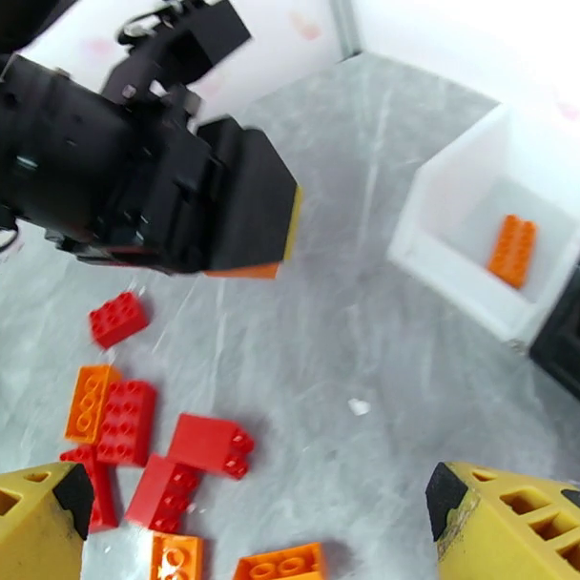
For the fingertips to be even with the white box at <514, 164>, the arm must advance 25.6 centimeters.
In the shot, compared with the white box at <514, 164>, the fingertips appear lower.
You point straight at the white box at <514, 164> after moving 23.7 centimeters to the right and 5.6 centimeters up.
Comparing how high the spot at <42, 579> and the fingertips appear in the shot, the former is lower.
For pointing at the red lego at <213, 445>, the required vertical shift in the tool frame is down.
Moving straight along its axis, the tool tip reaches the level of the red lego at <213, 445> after 9.8 centimeters.
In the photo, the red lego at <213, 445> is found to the left of the gripper.
